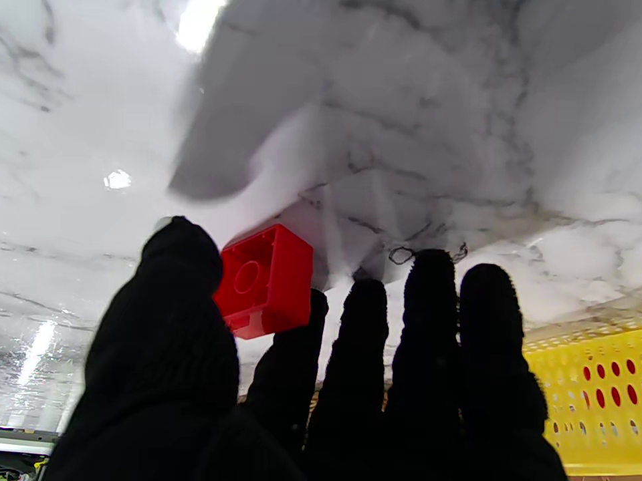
What depth does the camera see the point at (531, 113) at? No need to be exact.
=> 88 mm.
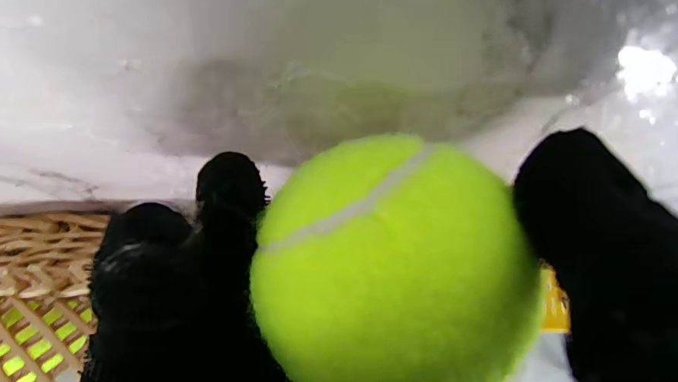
What depth does the camera see the tennis ball at pixel (392, 281) at? No need to be exact.
=> 77 mm.
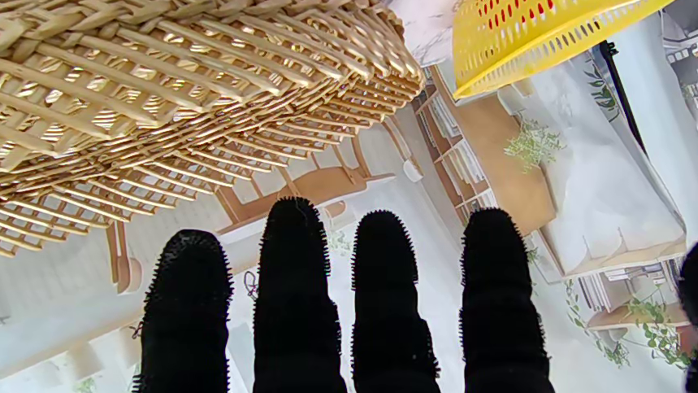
What depth does the camera see the wicker basket at pixel (136, 65) at? No need to be exact.
=> 163 mm.
